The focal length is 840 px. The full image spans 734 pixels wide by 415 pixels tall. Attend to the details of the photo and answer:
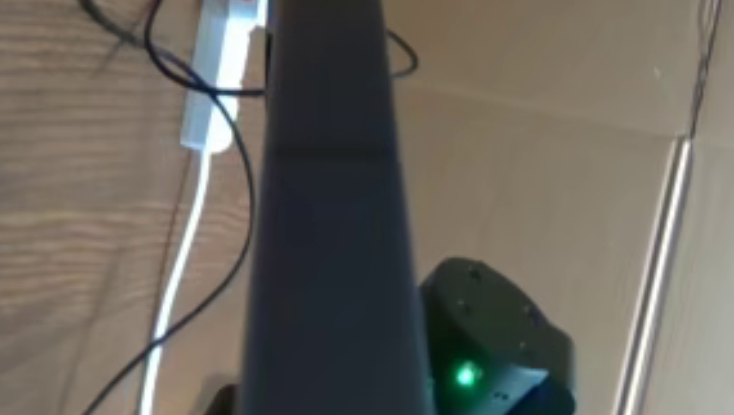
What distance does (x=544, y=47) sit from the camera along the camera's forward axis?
1020 mm

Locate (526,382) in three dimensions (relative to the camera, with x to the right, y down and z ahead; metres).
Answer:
(0.057, 0.063, 0.320)

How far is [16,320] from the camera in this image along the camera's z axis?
0.446 meters

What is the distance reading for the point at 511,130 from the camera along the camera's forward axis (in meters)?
1.030

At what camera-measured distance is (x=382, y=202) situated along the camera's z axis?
0.084 m

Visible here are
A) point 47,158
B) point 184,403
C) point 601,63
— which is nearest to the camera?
point 47,158

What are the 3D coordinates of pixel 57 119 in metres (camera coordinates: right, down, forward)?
(-0.168, -0.047, 0.438)

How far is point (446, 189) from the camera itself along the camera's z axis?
1.045 metres

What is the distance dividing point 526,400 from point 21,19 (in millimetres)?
282

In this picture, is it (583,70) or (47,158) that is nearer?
(47,158)

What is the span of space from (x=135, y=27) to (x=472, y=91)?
597mm

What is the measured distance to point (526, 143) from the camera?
3.375 feet

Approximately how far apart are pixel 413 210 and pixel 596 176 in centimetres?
21.9

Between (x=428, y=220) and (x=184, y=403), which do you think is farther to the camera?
(x=428, y=220)

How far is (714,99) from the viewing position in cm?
99.6

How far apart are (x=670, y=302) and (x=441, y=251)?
10.50 inches

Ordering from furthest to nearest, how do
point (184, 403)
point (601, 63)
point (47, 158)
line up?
point (601, 63) → point (184, 403) → point (47, 158)

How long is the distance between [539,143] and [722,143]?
0.664 ft

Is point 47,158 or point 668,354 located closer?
point 47,158

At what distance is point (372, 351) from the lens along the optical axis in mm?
72

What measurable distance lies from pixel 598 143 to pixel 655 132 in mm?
64

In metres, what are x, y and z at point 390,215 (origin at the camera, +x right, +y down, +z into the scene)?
(0.002, 0.001, 0.083)

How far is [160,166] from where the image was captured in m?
0.599
